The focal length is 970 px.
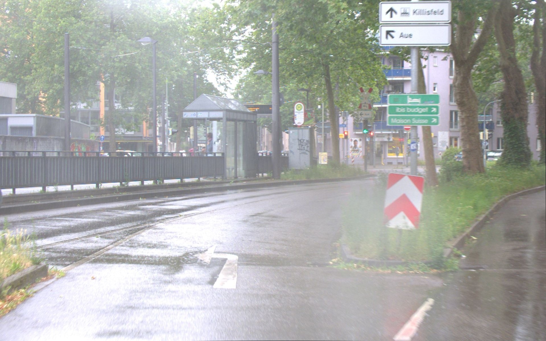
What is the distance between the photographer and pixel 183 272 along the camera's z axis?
12787 millimetres

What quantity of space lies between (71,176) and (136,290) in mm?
14352

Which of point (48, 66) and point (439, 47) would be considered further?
point (48, 66)

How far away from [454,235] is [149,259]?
171 inches

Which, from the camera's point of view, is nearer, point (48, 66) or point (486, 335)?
point (486, 335)

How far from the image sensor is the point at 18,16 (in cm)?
7591

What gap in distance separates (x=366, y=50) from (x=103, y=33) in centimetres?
4844

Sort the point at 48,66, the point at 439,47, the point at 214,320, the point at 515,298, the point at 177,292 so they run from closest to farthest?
the point at 214,320, the point at 177,292, the point at 515,298, the point at 439,47, the point at 48,66

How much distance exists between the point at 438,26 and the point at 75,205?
991 centimetres

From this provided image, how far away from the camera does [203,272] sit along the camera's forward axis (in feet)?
42.5

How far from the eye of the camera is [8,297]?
30.4ft

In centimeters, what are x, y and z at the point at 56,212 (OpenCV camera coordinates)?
(-482, 101, 2186)

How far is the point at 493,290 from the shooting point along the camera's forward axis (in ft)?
43.4

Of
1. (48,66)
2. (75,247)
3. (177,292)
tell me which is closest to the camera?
(177,292)

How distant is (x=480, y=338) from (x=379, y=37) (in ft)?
24.5

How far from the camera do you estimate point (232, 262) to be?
13672 mm

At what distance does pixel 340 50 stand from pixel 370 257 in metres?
6.48

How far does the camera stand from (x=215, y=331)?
27.3ft

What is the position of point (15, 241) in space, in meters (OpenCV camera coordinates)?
(-2.88, 0.83, 10.98)

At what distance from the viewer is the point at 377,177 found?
44.5 feet

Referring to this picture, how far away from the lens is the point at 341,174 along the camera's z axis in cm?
1364

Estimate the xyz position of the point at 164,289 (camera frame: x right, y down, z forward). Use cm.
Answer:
(-118, 135, 1077)

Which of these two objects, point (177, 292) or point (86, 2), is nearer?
point (177, 292)
